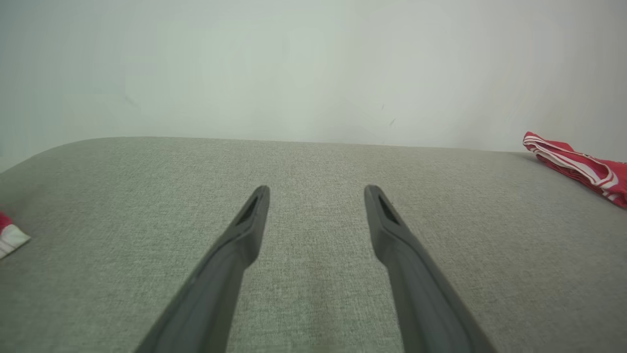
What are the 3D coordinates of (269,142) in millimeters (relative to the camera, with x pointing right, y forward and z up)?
(-62, 358, 40)

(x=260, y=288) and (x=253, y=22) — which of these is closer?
(x=260, y=288)

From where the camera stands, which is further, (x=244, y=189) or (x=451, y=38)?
(x=451, y=38)

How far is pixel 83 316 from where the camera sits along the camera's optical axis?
0.123 metres

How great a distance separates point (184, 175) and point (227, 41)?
29.4 cm

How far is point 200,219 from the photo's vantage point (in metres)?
0.191

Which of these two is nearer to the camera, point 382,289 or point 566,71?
point 382,289

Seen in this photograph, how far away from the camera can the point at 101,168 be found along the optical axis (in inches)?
9.92

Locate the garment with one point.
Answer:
(578,164)

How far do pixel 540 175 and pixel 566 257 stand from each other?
204 millimetres

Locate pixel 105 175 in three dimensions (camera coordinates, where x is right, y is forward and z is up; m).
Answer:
(-0.211, 0.240, -0.007)

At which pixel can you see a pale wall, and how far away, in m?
(313, 63), 0.456 m

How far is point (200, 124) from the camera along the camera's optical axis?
0.483 metres

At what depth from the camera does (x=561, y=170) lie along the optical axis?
35.8 cm

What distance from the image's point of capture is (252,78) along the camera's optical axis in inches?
17.90

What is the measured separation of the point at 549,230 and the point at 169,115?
592 mm

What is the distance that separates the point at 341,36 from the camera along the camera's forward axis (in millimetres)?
439

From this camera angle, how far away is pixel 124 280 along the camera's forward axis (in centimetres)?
14.3

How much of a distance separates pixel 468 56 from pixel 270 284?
579 millimetres
